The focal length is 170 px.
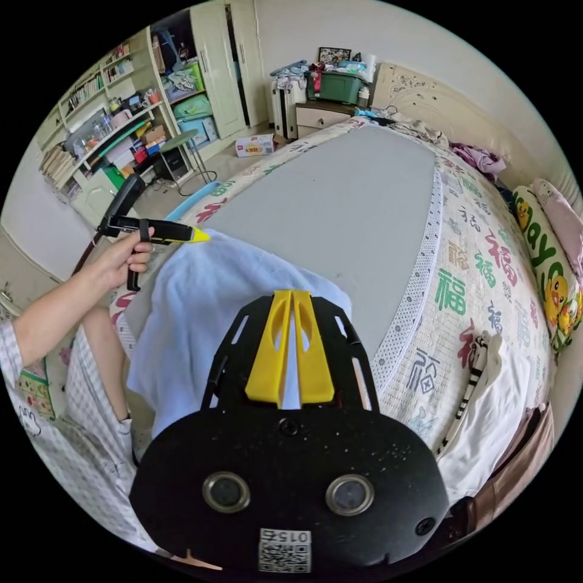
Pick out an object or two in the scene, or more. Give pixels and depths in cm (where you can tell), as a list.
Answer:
- white striped garment (486, 388)
- grey board (339, 201): 48.1 cm
- pale blue long sleeve (206, 303): 34.0 cm

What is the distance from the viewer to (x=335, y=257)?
398 millimetres

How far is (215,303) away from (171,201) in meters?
2.079

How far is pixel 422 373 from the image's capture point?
299 millimetres

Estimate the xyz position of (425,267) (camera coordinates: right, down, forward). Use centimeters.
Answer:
(36.0, -8.4, 38.5)

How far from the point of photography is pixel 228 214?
47.7 centimetres

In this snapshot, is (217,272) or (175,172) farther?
(175,172)

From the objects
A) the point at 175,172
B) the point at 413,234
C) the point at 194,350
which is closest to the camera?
the point at 194,350

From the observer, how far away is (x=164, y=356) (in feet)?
1.025

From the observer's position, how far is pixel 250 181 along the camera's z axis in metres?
0.572

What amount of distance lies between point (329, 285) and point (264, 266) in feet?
0.431

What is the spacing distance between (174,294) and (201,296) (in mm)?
77

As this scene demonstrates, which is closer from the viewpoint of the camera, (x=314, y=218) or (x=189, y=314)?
(x=189, y=314)

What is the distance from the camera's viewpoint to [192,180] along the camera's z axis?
1654 millimetres

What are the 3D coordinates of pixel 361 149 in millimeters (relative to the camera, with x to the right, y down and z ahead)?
(347, -762, 648)

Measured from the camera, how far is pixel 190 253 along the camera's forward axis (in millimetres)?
374

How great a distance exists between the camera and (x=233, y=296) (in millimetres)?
336

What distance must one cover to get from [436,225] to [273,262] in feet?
1.930
